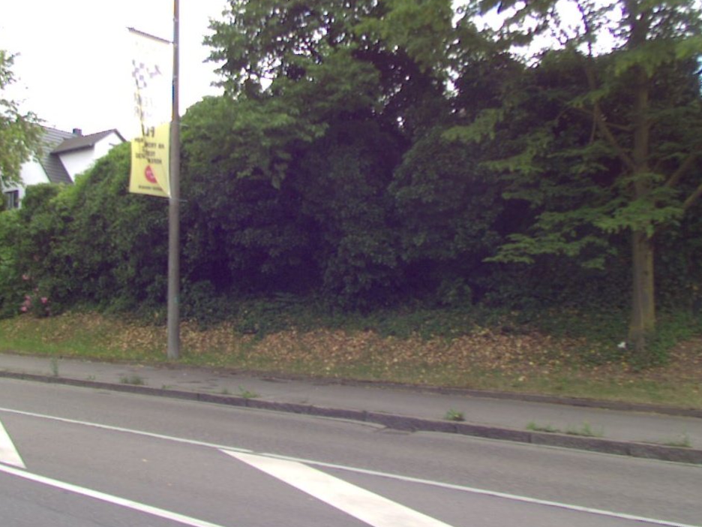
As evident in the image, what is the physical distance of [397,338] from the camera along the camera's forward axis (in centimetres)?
1585

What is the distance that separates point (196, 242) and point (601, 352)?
36.4 ft

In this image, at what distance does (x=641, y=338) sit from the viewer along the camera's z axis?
43.2ft

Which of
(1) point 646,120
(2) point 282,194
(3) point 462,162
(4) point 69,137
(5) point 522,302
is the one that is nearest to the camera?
(1) point 646,120

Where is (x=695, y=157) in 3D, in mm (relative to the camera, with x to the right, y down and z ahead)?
(5577, -1673, 13039)

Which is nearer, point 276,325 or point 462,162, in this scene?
point 462,162

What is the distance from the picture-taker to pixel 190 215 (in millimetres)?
18229

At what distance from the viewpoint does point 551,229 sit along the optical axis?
49.4 feet

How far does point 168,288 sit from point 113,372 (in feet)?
12.9

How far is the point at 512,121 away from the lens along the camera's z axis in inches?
558

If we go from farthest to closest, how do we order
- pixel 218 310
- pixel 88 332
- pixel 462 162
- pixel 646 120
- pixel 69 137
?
1. pixel 69 137
2. pixel 88 332
3. pixel 218 310
4. pixel 462 162
5. pixel 646 120

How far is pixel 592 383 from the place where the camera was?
40.5ft

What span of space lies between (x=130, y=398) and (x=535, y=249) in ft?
27.9

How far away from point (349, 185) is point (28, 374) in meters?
8.08

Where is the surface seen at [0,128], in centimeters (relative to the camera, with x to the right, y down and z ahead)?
(-1340, -502, 2743)

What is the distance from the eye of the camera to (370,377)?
13770 millimetres

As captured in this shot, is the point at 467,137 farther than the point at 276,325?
No

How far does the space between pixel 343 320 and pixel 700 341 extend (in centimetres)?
704

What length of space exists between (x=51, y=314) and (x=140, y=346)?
566 cm

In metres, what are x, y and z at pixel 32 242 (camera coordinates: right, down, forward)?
(-10.04, -0.63, 22.64)

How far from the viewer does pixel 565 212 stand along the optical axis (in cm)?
1329

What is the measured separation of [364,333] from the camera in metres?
16.5

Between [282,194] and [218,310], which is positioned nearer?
[282,194]
